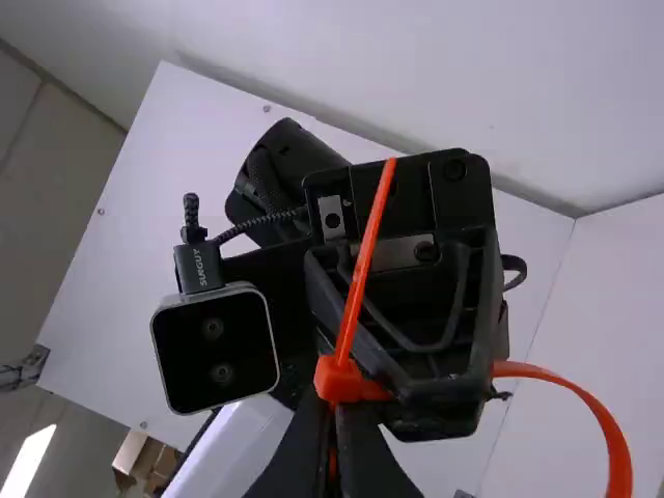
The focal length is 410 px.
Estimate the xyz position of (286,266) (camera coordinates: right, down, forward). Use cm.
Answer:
(-1.9, 0.5, 16.9)

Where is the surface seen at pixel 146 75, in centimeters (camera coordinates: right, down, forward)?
(-53.2, -51.0, 115.1)

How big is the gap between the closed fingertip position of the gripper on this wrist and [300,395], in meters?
0.16

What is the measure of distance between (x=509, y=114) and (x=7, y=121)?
1911 mm

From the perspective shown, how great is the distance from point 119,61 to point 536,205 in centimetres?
117.4

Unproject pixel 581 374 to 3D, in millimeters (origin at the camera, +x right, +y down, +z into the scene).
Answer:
(397, 192, 644)

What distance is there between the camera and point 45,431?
2276 mm

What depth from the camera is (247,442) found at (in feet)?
0.89

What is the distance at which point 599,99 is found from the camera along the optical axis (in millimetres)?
528

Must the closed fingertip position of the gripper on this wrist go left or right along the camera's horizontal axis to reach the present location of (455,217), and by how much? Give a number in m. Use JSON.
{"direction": "right", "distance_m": 0.042}

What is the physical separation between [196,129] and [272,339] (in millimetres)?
850

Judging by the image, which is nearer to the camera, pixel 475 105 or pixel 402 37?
pixel 402 37

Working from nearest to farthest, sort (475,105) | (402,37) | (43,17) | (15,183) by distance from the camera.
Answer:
(402,37) < (475,105) < (43,17) < (15,183)

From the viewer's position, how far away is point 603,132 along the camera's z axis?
585 mm

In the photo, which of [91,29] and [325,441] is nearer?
[325,441]

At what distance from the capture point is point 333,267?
13.4 centimetres

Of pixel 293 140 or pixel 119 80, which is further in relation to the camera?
pixel 119 80

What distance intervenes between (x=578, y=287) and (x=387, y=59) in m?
0.54

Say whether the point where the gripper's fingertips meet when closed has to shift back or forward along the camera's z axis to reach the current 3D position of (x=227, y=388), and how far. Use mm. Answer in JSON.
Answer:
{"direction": "forward", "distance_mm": 54}

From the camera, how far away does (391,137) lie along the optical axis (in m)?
0.89

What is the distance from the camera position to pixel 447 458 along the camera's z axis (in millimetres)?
817

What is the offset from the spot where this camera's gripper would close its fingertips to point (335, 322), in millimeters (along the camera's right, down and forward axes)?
(0, -15, 22)

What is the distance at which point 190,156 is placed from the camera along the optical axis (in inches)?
34.98

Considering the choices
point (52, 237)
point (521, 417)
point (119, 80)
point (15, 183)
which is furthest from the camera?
point (52, 237)

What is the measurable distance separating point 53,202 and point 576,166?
2.11m

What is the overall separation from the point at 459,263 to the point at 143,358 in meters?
0.87

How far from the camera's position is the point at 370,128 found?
34.77 inches
